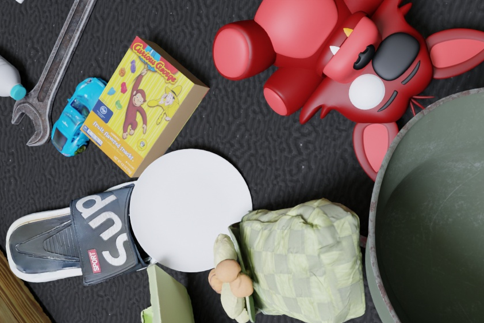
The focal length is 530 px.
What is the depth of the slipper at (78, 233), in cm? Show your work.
Opposite edges: (10, 265), (131, 226)
Real size parallel to the image plane ~ 15.5 cm
Apparent size = sqrt((131 - 10)**2 + (265 - 226)**2) = 127 px
Distance from the camera = focal length * real size / apparent size = 530 * 15.5 / 127 = 64.7 cm
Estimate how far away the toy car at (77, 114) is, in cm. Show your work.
Opposite edges: (88, 77), (65, 156)
Real size parallel to the image plane ~ 10.0 cm
Apparent size = sqrt((88 - 65)**2 + (156 - 77)**2) = 82 px
Distance from the camera = focal length * real size / apparent size = 530 * 10.0 / 82 = 64.6 cm
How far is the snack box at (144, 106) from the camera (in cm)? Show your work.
Opposite edges: (174, 59), (108, 156)
Real size parallel to the image plane ~ 13.4 cm
Apparent size = sqrt((174 - 108)**2 + (156 - 59)**2) = 117 px
Distance from the camera = focal length * real size / apparent size = 530 * 13.4 / 117 = 60.7 cm
